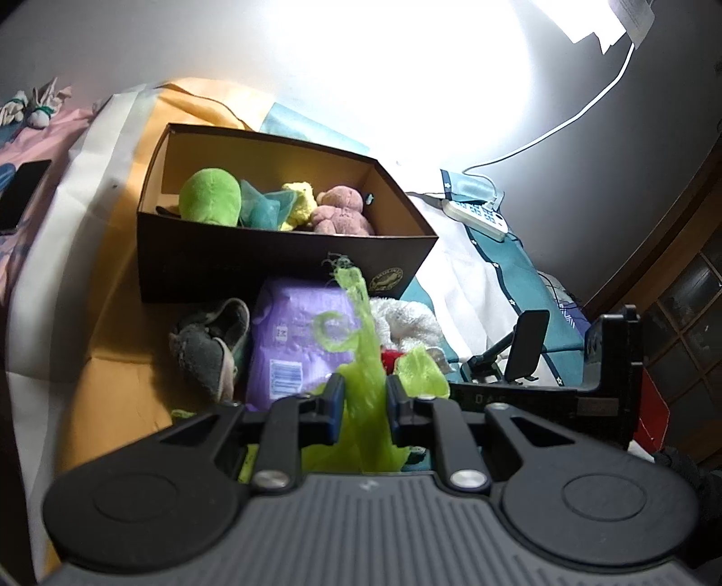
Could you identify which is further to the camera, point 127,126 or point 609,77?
point 609,77

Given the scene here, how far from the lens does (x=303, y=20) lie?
0.464m

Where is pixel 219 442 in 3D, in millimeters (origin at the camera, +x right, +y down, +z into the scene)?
(-37, 34, 70)

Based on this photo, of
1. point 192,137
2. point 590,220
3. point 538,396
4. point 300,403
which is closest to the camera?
point 300,403

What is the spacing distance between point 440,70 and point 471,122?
15.7cm

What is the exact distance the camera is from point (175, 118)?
1.426 ft

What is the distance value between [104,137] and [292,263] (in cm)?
39.9

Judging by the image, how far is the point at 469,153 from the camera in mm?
772

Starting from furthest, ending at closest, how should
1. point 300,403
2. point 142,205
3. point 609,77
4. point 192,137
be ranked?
point 609,77 → point 192,137 → point 142,205 → point 300,403

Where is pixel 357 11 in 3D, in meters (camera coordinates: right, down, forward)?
(-0.030, -0.558, 0.469)

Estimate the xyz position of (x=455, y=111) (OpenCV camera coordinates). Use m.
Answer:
(0.193, -0.439, 0.677)

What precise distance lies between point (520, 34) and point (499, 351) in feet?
2.355

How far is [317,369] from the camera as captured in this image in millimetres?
257

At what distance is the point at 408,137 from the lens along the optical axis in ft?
2.330

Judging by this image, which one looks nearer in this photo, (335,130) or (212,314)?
(212,314)

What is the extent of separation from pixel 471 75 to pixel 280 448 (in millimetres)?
806

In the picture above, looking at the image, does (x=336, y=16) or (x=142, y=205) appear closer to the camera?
(x=142, y=205)

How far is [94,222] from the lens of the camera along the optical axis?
1.004ft

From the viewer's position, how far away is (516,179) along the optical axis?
857 mm

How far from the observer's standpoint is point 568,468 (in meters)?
0.057

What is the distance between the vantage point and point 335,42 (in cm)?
51.2

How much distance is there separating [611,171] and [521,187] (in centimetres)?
41.6

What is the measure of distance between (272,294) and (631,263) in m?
1.694
